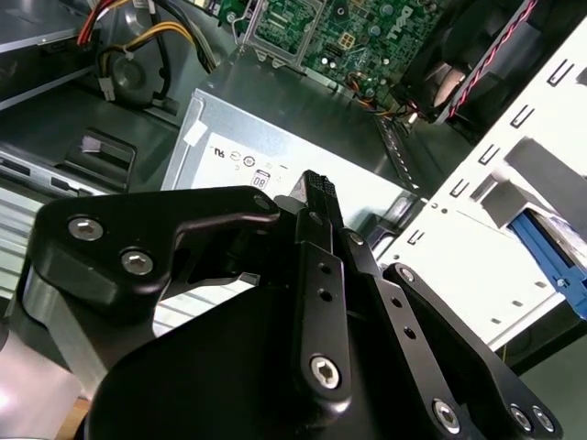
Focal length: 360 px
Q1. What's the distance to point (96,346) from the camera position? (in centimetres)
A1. approximately 6 centimetres

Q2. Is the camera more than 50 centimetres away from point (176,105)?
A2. no

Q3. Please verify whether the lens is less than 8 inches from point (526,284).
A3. no

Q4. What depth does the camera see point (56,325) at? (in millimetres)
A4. approximately 72 millimetres

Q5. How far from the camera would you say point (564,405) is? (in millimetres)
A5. approximately 1664 millimetres

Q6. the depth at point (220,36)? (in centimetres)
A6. approximately 31 centimetres

